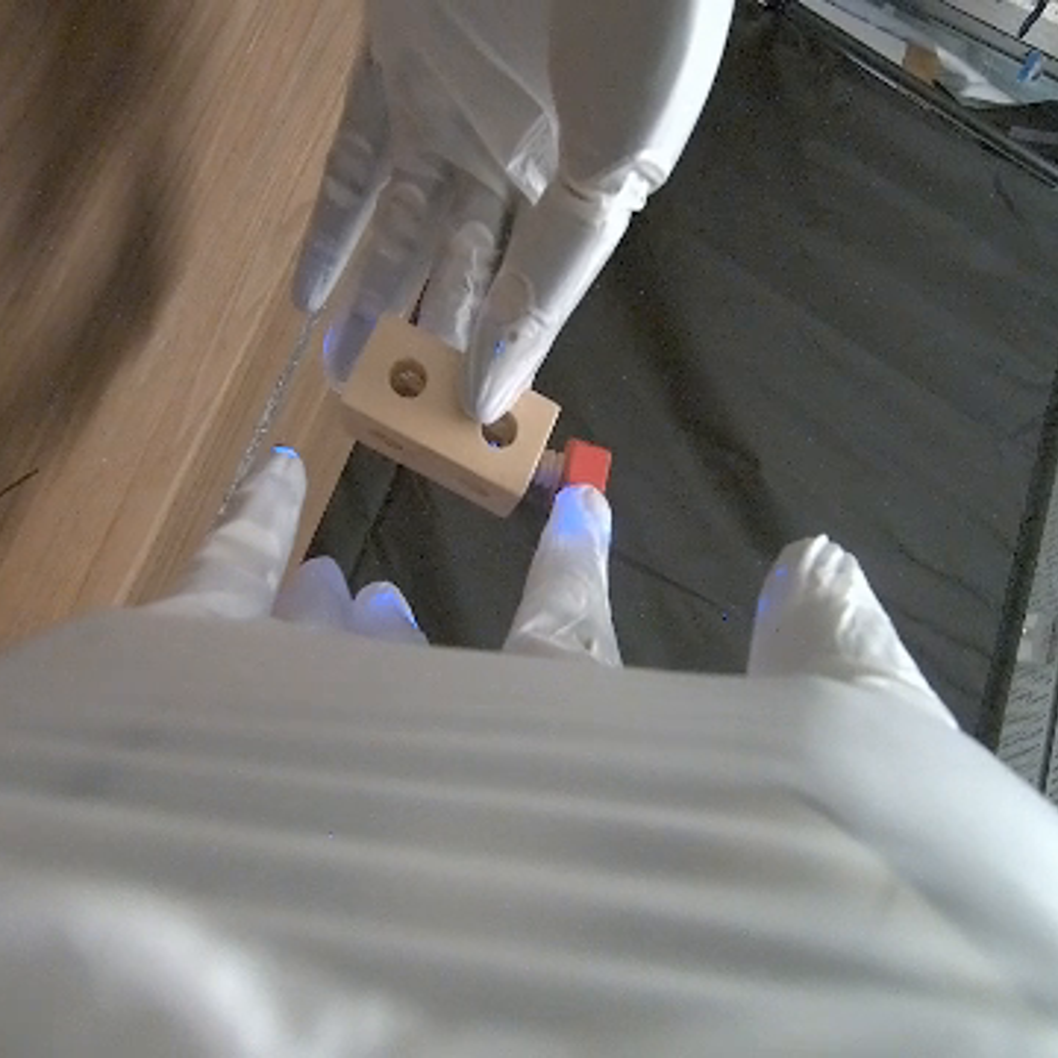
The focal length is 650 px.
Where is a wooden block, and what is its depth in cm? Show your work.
Location: (401, 412)
Edge pixels: (358, 367), (535, 465)
Span in pixels = sqrt((535 - 358)^2 + (465 - 367)^2) = 202 px
True span ≈ 6.0 cm
Distance = focal length * true span / span in pixels = 650 * 6.0 / 202 = 19.3 cm
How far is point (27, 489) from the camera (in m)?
0.246
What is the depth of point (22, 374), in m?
0.223
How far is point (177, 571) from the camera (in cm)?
38.9
